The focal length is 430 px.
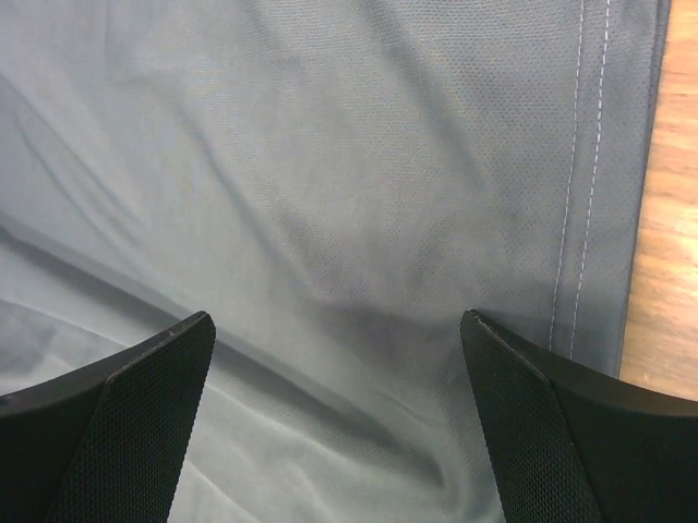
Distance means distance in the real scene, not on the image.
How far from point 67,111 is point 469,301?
0.257 metres

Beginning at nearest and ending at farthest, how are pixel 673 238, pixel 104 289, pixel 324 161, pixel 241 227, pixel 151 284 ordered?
pixel 673 238 < pixel 324 161 < pixel 241 227 < pixel 151 284 < pixel 104 289

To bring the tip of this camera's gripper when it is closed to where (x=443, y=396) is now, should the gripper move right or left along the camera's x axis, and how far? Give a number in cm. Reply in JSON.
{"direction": "right", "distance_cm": 4.0}

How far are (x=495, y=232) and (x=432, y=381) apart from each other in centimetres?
6.0

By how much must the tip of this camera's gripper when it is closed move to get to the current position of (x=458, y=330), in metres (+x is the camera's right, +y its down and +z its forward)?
(0.044, 0.004, 0.003)

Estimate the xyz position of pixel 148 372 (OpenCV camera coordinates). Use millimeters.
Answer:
(-49, 26, 103)

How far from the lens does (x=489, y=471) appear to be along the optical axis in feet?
0.498

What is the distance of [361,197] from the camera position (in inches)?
6.48

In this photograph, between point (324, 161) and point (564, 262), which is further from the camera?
point (324, 161)

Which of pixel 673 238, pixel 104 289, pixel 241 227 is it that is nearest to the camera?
pixel 673 238

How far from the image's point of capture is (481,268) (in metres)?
0.146

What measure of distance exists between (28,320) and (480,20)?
0.342m

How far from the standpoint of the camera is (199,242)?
8.29 inches

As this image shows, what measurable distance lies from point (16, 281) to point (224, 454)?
0.214 metres

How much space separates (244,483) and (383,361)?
107mm

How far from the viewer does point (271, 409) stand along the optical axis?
198 millimetres

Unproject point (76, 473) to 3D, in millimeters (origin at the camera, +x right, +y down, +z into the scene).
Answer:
(-50, 38, 76)

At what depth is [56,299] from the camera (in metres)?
0.280

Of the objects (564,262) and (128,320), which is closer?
(564,262)

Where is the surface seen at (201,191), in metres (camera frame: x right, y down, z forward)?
(-0.073, -0.035, 0.206)

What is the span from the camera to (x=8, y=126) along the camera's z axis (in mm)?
288

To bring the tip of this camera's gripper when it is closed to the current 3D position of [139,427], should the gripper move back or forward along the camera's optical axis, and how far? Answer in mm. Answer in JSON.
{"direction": "back", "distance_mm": 51}

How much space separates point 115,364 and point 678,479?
10.7cm

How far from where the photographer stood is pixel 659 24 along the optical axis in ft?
0.376

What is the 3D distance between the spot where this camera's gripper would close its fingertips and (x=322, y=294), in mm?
31

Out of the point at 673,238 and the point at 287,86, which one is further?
the point at 287,86

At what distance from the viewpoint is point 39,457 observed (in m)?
0.068
